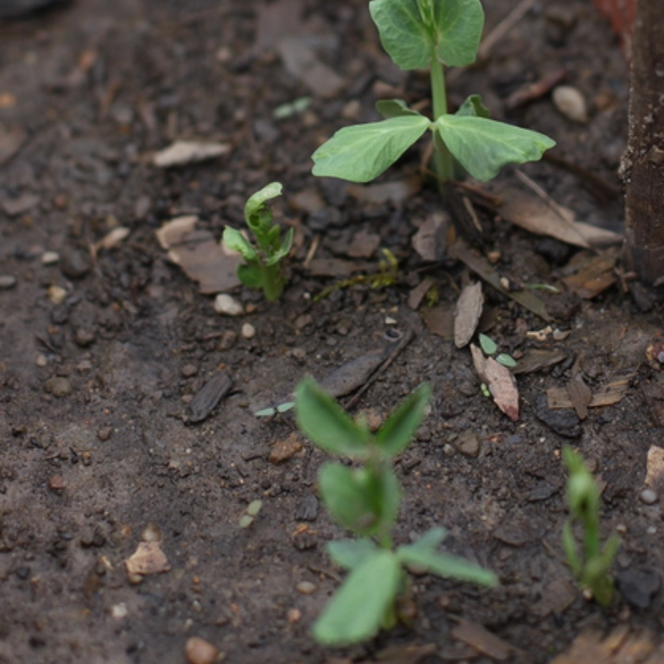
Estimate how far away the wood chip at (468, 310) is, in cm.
98.5
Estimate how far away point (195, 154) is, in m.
1.051
